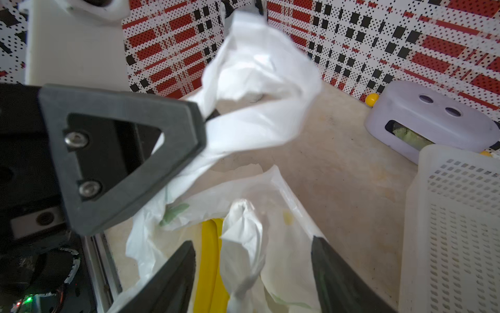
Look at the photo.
in-plane offset from the gripper axis to the raised handle at <259, 76>: 2 millimetres to the right, 84 millimetres up
